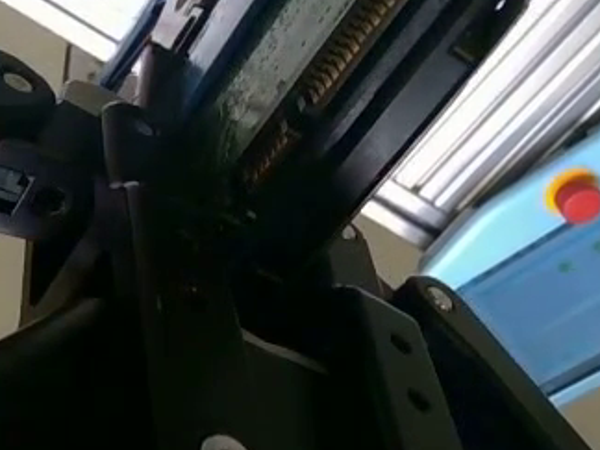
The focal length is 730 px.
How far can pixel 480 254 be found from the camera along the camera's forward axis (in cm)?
56.0

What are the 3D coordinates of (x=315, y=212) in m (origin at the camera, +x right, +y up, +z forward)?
(0.002, 0.002, 0.108)

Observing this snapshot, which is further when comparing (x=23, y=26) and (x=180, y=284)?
(x=23, y=26)

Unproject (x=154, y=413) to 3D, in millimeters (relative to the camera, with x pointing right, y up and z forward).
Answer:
(-13, -17, 66)

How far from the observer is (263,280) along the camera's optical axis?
0.366ft

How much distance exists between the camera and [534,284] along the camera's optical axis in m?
0.591

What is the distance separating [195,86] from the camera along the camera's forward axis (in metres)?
0.127

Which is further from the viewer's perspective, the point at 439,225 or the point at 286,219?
the point at 439,225

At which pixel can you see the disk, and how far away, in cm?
[332, 21], 10.2 cm

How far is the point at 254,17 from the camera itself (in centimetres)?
12.3

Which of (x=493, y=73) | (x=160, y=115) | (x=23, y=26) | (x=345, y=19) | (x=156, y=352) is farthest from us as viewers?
(x=23, y=26)

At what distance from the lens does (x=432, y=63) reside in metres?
0.099

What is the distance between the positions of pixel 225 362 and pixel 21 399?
2.1 cm

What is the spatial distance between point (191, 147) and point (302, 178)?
2.6 centimetres

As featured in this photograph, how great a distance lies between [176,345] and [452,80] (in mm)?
52

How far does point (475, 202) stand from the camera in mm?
584

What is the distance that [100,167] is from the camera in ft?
0.343
